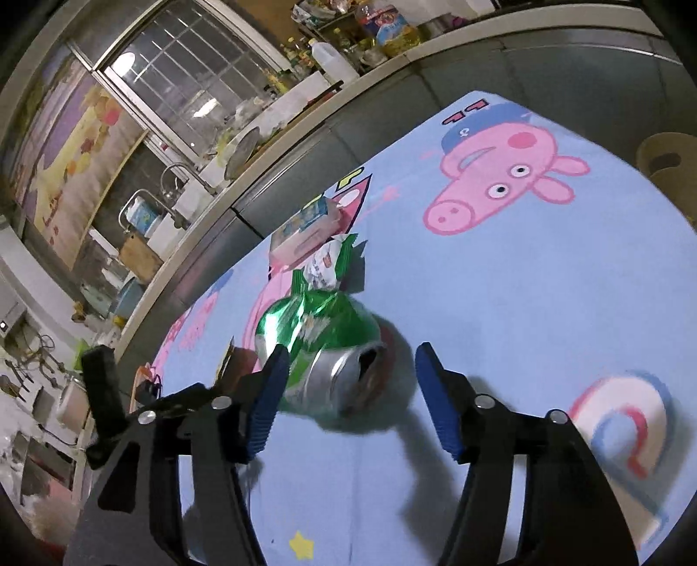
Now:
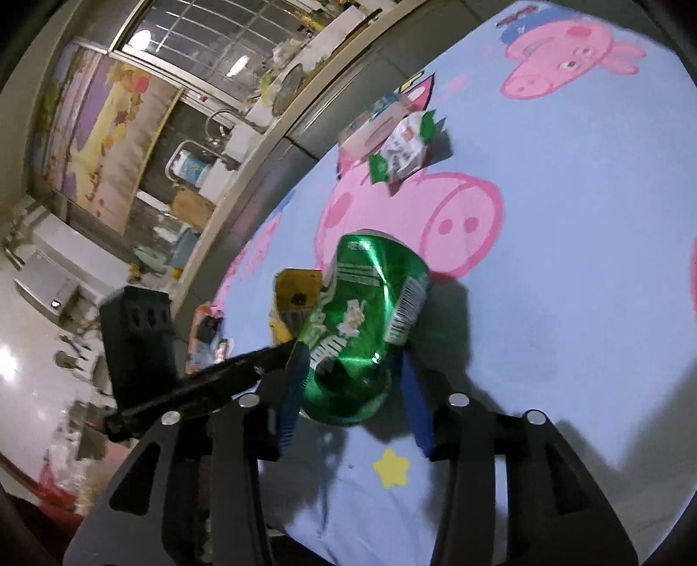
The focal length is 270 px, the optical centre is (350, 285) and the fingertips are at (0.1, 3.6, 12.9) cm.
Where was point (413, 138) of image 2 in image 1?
[331, 267]
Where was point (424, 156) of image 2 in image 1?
[340, 284]
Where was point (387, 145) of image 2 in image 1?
[309, 266]
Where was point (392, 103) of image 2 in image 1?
[321, 216]
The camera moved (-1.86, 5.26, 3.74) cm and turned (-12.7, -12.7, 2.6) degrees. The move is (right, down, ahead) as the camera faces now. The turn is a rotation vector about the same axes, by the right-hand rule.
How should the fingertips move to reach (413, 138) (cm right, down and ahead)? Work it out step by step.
In image 1: (331, 267)
Lens distortion: too large to triangulate
Depth ≈ 19.6 cm
Right of the camera ≈ 5.3 cm
Down from the camera ≈ -12.2 cm
From the fingertips = (right, down, depth) - fingertips = (5.3, -12.2, 19.6) - (0.1, 3.6, 12.9) = (5.2, -15.8, 6.7) cm
Would the fingertips close on that exact spot? no
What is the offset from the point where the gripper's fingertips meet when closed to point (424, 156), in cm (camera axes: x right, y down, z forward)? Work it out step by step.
In image 1: (340, 284)
Lens distortion: too large to triangulate
Depth ≈ 19.5 cm
Right of the camera ≈ 6.0 cm
Down from the camera ≈ -10.4 cm
From the fingertips = (right, down, depth) - fingertips = (6.0, -10.4, 19.5) - (0.1, 3.6, 12.9) = (5.9, -14.0, 6.6) cm
Would the fingertips close on that exact spot? no
